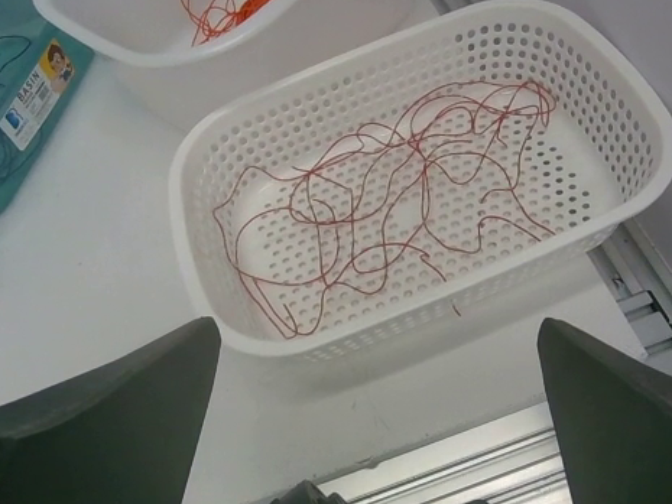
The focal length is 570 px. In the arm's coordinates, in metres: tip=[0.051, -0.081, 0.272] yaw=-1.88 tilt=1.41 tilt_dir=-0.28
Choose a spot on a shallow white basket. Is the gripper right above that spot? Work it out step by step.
Shallow white basket: at (601, 162)
Going straight down, the gripper lands at: (445, 484)
Gap right in the picture ≈ 0.145 m
Gap up in the picture ≈ 0.245 m
Picture right, in the arm's axes = (cos(yaw), sin(yaw)) = (cos(-1.88), sin(-1.88)) = (-0.304, -0.953)
Picture up, in the arm's axes = (-sin(yaw), cos(yaw)) = (0.953, -0.304)
Move = gap right × picture right + gap up × picture up = 0.145 × (-0.304, -0.953) + 0.245 × (0.953, -0.304) = (0.189, -0.213) m
Target = tip + move = (0.051, -0.081) + (0.189, -0.213) = (0.240, -0.294) m
Distance to move = √(0.189² + (-0.213)²) = 0.285 m
Lined up (within 0.02 m)? 0.285 ≥ 0.02, so no
